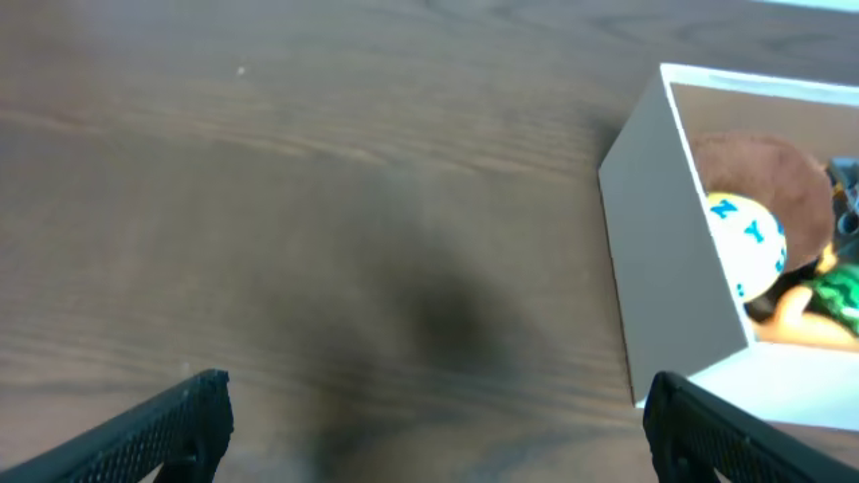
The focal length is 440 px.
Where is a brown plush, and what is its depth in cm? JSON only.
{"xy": [749, 165], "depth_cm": 25.5}
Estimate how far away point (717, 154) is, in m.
0.265
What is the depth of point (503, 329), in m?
0.274
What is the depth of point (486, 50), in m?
0.436
